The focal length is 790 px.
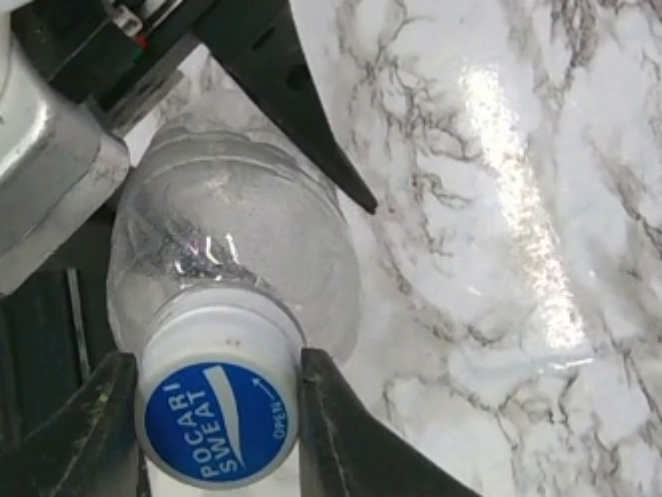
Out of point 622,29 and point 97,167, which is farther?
point 622,29

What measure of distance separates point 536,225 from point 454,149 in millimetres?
63

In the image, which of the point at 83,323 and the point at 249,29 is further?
the point at 83,323

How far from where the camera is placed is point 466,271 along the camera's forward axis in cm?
44.1

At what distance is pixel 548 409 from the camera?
0.417m

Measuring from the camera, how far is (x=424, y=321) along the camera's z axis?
0.439m

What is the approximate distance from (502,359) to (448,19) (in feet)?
0.658

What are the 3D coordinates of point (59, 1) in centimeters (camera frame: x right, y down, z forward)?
(-4.5, -4.1, 12.6)

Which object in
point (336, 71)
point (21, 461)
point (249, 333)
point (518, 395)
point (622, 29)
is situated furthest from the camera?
point (336, 71)

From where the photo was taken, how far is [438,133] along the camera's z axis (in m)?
0.460

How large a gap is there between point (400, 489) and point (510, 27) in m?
0.420

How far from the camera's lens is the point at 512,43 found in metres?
0.462

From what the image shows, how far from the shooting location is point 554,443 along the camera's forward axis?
1.354 ft

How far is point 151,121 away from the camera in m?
0.500

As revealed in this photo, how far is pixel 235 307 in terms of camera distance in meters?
0.137

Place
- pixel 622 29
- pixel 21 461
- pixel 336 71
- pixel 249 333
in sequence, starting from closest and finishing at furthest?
pixel 21 461 < pixel 249 333 < pixel 622 29 < pixel 336 71

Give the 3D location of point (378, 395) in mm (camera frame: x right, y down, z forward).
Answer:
(25, 81, 436)

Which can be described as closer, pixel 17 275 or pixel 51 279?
pixel 17 275

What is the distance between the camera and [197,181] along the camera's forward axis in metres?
0.174

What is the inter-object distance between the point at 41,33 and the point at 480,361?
34.0 centimetres

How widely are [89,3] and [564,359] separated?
0.348m

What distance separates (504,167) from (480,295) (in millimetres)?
73

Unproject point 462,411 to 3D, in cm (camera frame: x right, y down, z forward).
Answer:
(6.9, 8.7, 42.5)
